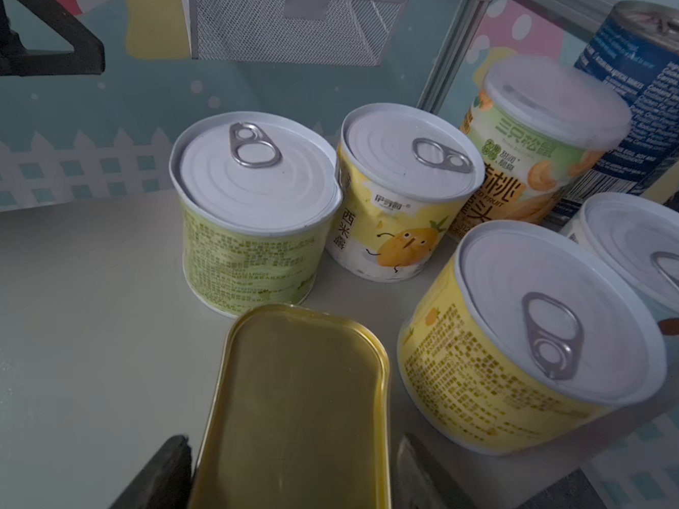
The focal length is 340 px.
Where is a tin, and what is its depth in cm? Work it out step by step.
Location: (305, 395)
Edges: (202, 443), (389, 443)
Apparent size = 389 - 202 = 187 px
Real size: about 5.2 cm
Distance from the camera = focal length * real size / apparent size = 340 * 5.2 / 187 = 9.5 cm
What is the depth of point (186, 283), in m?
0.180
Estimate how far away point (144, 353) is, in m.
0.156
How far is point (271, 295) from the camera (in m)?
0.161
